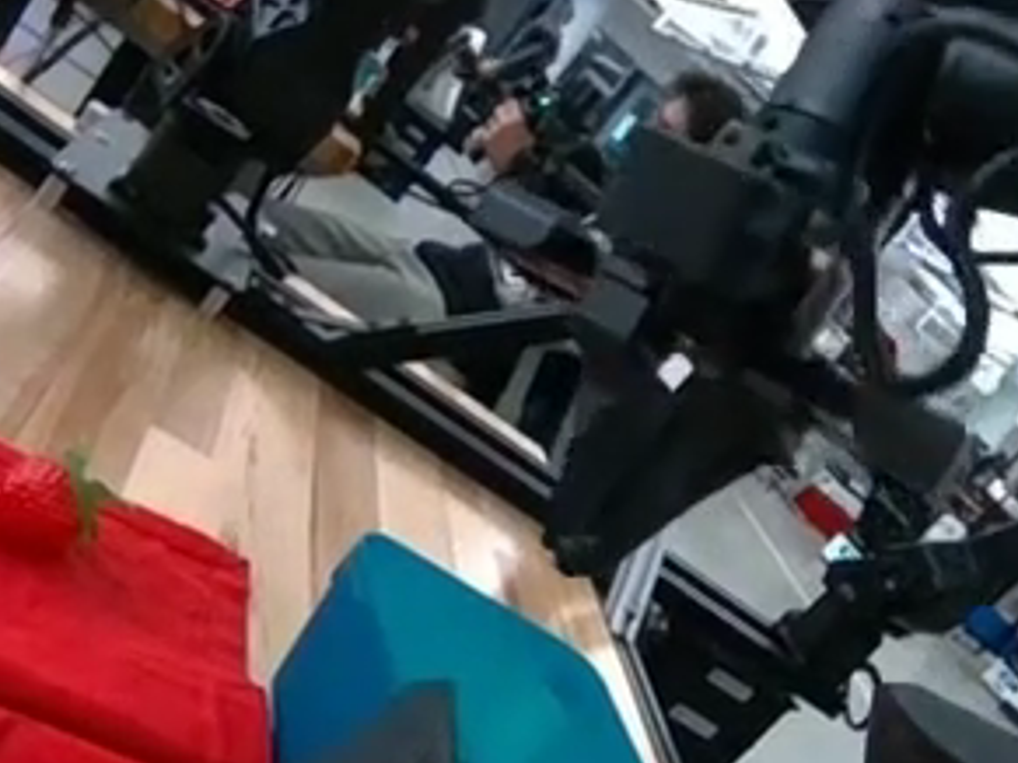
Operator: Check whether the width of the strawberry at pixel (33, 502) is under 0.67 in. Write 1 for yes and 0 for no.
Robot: 0
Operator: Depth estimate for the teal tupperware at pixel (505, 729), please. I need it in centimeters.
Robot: 48.6 cm.
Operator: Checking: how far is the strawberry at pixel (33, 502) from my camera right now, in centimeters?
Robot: Somewhere near 38.5 cm.
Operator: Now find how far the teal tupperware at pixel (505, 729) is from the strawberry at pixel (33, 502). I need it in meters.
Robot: About 0.207 m.
